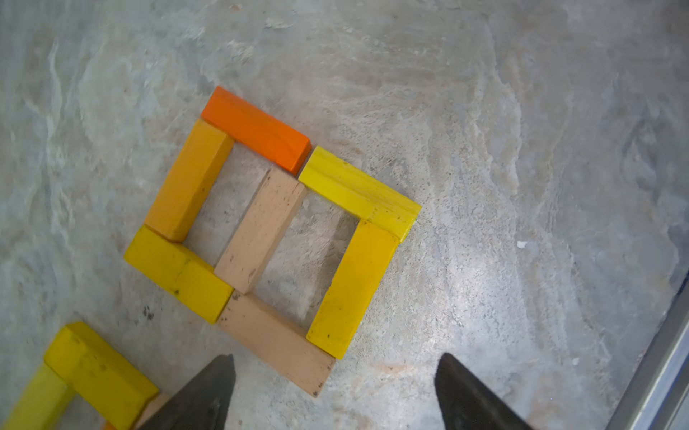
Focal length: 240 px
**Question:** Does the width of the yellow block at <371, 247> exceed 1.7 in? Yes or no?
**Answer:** no

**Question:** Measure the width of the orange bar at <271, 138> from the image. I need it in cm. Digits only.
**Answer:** 2.8

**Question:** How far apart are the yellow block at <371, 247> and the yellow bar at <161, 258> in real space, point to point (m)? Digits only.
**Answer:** 0.159

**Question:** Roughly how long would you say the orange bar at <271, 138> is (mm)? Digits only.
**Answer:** 89

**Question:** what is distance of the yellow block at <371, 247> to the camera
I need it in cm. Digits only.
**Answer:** 16.8

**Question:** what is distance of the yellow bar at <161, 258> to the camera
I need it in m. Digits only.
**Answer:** 0.184

